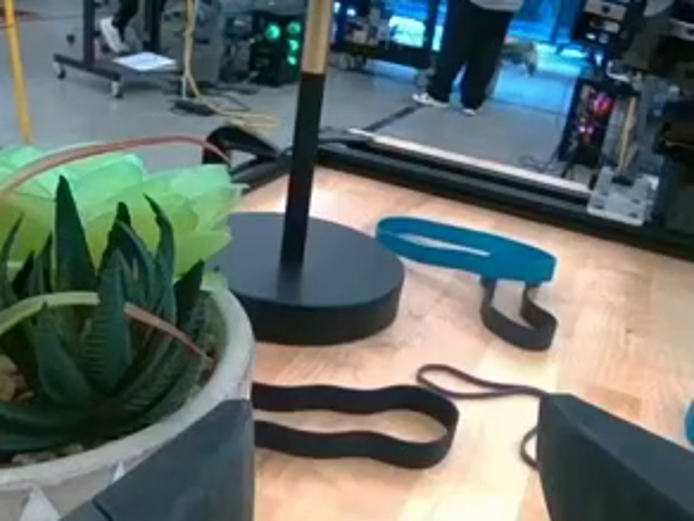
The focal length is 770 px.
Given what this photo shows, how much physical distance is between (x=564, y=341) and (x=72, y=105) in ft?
12.589

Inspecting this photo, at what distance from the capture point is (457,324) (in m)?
0.510

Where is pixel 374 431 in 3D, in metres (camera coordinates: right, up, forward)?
(0.013, -0.081, 0.362)

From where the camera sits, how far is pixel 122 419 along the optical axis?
0.179 m

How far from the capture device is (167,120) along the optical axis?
3939 millimetres

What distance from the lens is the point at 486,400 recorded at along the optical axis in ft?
1.396

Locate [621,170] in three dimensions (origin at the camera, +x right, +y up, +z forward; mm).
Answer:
(277, 91, 792)

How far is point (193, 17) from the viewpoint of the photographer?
4.337 m

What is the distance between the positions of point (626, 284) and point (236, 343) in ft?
1.622

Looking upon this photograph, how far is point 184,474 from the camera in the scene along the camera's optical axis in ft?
0.258

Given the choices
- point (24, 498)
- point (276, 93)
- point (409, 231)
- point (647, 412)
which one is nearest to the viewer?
point (24, 498)

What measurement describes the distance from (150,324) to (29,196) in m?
0.040

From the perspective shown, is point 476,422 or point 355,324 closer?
point 476,422

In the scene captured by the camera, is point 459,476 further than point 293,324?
No

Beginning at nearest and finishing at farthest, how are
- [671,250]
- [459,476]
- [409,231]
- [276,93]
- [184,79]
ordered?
[459,476] → [409,231] → [671,250] → [184,79] → [276,93]

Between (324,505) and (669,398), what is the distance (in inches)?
9.49

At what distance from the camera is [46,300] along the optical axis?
161 millimetres

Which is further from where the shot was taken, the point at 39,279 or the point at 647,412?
the point at 647,412

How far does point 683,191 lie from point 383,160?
0.280 meters

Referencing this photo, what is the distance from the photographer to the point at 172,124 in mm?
3856

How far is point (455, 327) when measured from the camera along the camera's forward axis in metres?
0.505

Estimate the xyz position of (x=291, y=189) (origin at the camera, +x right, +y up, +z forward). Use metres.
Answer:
(-0.036, 0.045, 0.488)

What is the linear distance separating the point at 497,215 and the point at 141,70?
12.837ft
